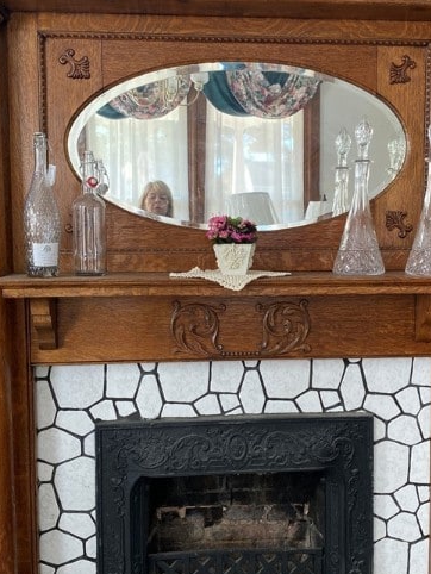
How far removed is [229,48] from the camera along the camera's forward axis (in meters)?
1.81

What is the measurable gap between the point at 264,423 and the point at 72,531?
0.61 meters

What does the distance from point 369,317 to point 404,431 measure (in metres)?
0.35

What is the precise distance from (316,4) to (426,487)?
135 cm

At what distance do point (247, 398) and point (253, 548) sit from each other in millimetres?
440

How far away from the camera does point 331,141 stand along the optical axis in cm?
184

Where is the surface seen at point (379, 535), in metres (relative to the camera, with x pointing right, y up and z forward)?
(0.47, -0.71, 1.96)

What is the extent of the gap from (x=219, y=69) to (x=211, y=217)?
389 mm

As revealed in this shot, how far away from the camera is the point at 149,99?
181 cm

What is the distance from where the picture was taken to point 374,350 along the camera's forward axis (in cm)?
189

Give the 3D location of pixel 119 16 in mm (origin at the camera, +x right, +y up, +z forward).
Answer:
(-245, 694, 1774)

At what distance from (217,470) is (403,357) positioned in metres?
0.60

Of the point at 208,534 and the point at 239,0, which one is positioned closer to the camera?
the point at 239,0

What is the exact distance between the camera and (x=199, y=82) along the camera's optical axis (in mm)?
1813

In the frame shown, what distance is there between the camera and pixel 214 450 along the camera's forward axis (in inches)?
74.1

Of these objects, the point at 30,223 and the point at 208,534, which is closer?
the point at 30,223

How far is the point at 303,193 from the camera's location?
1.85 m

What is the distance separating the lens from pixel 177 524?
2.04 meters

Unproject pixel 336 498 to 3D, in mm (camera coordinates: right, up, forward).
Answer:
(343, -599, 1939)

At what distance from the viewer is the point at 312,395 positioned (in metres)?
1.91

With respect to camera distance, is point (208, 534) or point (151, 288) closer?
point (151, 288)
